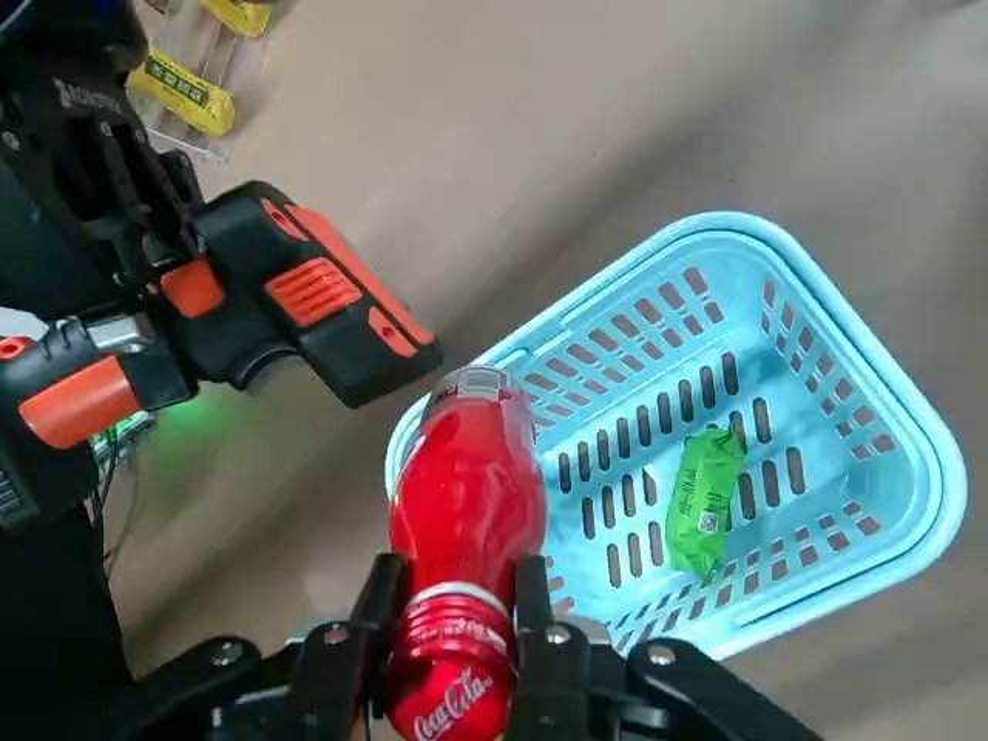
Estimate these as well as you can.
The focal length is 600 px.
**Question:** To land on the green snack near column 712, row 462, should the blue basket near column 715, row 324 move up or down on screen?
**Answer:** down

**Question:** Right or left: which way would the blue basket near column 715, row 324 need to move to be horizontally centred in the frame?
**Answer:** left

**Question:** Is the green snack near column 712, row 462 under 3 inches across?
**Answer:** yes

